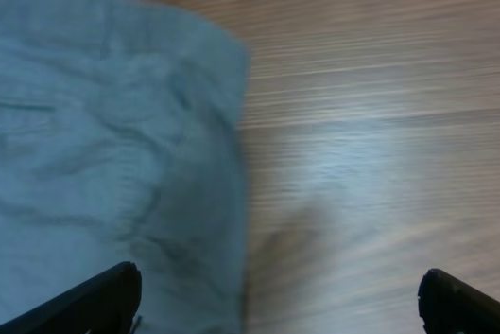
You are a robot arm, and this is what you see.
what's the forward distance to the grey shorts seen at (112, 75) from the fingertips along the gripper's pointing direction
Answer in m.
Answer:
It's 0.164 meters.
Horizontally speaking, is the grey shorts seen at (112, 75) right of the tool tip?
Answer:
no
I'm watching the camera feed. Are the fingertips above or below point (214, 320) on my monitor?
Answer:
The fingertips appear above point (214, 320) in the photo.
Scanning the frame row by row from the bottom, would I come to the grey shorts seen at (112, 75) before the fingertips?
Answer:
No.
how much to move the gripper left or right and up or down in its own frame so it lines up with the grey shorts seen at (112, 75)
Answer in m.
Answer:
Go 0.126 meters to the left and 0.037 meters up.
